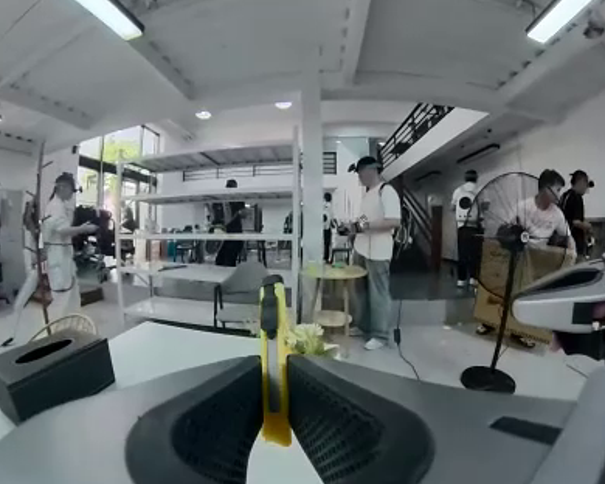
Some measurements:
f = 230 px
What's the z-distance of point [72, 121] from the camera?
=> About 2.30 m from the camera.
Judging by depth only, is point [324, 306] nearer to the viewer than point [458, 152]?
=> Yep.
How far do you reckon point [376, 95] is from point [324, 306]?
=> About 2.52 m.
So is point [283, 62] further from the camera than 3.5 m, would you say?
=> Nope.
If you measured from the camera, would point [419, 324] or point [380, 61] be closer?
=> That would be point [380, 61].
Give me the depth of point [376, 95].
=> Looks like 2.46 m.
